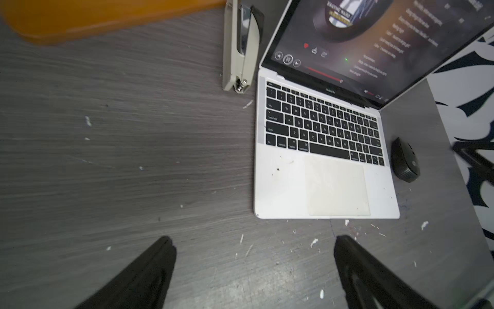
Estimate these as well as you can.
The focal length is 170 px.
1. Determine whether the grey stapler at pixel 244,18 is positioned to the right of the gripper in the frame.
No
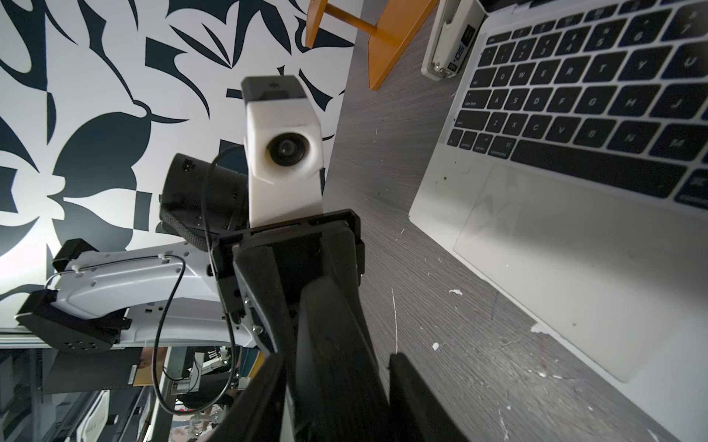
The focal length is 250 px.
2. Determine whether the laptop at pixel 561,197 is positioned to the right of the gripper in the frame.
Yes
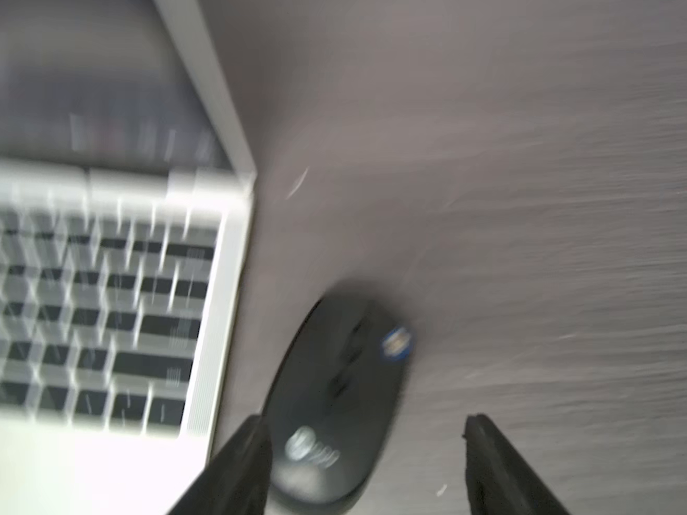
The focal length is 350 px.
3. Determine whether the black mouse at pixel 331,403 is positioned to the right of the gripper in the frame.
No
